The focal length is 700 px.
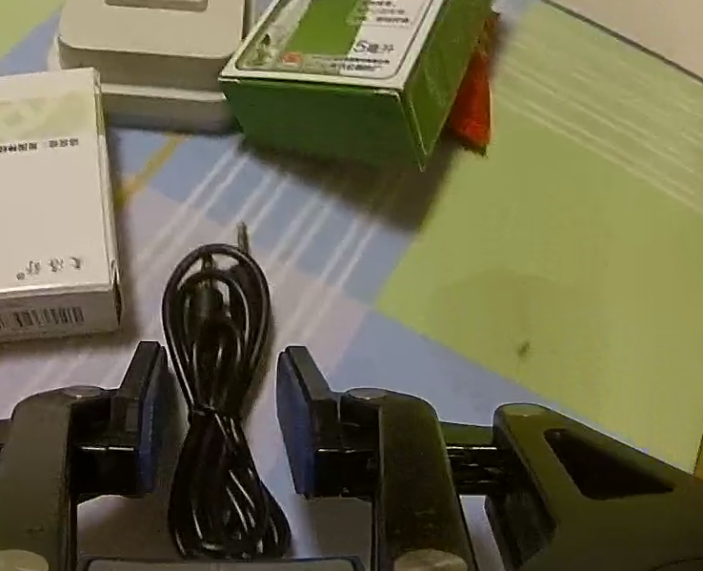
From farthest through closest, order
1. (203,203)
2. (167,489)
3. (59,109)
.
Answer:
(203,203), (59,109), (167,489)

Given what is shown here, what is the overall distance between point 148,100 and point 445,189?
9.5cm

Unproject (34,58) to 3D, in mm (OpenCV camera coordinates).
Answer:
(-105, -76, 215)

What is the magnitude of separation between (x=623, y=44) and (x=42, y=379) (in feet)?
0.84

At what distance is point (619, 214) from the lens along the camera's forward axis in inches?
9.10

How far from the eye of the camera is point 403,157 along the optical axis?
189mm

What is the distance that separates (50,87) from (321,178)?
0.08 m

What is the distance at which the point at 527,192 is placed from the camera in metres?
0.23

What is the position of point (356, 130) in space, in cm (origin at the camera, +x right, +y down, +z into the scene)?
(0.2, -4.1, 18.6)

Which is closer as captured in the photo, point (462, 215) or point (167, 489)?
point (167, 489)

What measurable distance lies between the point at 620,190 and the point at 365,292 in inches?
4.10

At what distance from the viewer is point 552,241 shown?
0.719 ft

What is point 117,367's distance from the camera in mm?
171

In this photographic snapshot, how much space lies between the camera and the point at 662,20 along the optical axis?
295 mm

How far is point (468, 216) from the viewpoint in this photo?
0.22 meters

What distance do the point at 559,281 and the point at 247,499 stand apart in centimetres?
12.2

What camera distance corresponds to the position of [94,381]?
168 mm

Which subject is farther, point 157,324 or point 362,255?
point 362,255

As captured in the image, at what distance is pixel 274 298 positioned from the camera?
19.0cm

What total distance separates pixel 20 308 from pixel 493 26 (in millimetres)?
204

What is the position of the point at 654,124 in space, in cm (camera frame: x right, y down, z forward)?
(12.1, -5.8, 25.7)

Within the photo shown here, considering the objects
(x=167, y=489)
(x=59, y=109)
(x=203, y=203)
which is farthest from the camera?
(x=203, y=203)
